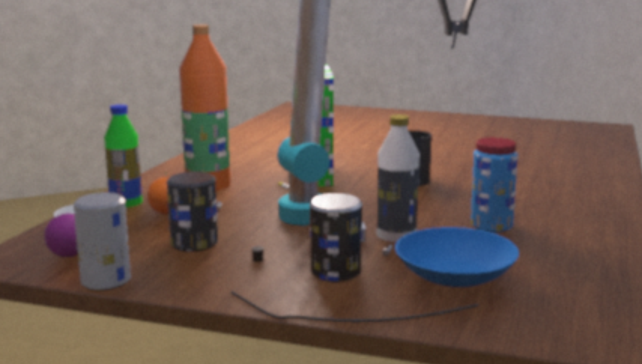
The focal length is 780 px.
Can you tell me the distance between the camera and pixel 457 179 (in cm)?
158.0

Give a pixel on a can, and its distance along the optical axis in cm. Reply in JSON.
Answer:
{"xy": [336, 238], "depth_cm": 108.4}

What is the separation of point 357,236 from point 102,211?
343 millimetres

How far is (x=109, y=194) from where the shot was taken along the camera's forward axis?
1.105 meters

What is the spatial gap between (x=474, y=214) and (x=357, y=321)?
1.285 ft

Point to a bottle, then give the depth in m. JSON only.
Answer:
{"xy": [122, 157], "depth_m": 1.404}

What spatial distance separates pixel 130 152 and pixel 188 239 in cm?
27.5

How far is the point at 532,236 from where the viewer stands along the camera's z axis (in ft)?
4.161

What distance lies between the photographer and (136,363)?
2680mm

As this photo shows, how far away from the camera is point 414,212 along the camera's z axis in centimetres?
125.3

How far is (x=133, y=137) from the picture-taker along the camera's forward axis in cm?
140.7

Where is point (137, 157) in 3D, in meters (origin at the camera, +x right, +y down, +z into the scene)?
(-0.327, -0.045, 1.425)

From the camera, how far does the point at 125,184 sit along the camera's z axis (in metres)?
1.419

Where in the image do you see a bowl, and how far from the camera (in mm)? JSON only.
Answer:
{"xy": [456, 256], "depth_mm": 1173}

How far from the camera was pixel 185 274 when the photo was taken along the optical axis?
44.99 inches

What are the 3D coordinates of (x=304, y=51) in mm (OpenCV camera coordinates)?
(-26, -211, 1268)
